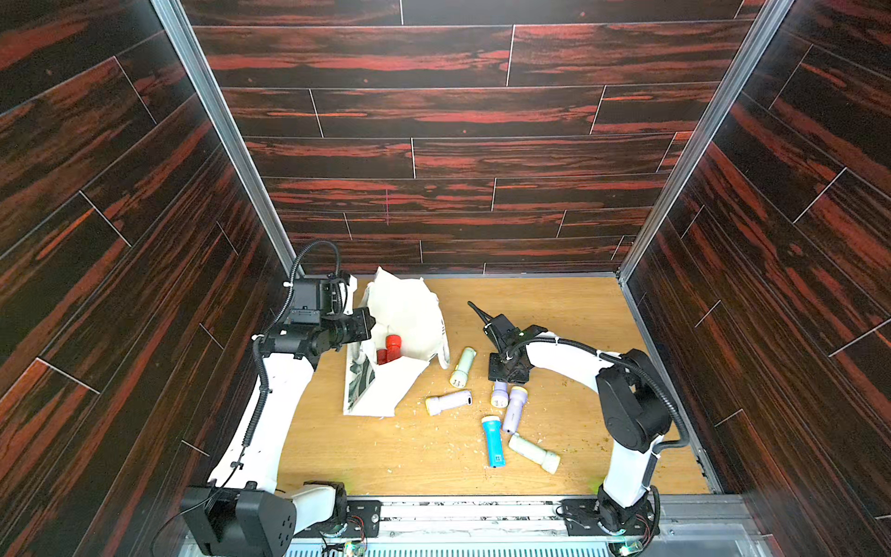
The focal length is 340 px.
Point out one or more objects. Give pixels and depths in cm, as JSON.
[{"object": "blue flashlight", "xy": [493, 425], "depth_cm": 85.3}]
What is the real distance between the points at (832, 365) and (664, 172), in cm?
60.6
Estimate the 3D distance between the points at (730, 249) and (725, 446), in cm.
46.8
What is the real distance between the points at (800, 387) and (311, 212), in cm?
123.0
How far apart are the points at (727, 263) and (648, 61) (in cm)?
48.6
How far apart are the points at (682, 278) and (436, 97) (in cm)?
80.7
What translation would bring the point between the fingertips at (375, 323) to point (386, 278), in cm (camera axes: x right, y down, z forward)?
1.4, -10.8, 6.8
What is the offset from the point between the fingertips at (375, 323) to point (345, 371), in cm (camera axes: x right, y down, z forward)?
-11.2, 13.6, 14.7
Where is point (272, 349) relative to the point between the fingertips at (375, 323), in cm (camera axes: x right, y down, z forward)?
-9.7, 2.7, -27.1
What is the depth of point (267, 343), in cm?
50.6
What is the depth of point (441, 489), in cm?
80.0
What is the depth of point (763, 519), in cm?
73.2
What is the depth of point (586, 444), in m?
0.85
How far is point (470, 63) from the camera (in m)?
0.73
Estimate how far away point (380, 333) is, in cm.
100.9
